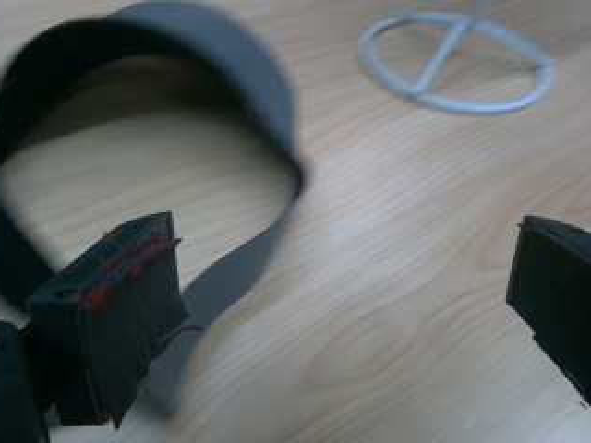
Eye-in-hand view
The range from the camera to the spot at (320, 263) is 18.3 cm.
The photo places the spot at (183, 128) at a depth of 24.0 cm.
The camera is separated from the spot at (530, 292) by 8.7 cm.
Of the two, the spot at (98, 331) and the spot at (344, 371), the one nearest the camera is the spot at (98, 331).
Looking through the camera, the spot at (257, 370) is about 15.2 cm away.
Between the spot at (320, 263) and the spot at (257, 370), the distance is 5.5 cm.
Along the camera's viewing axis, the spot at (503, 281) is 17.8 cm out.
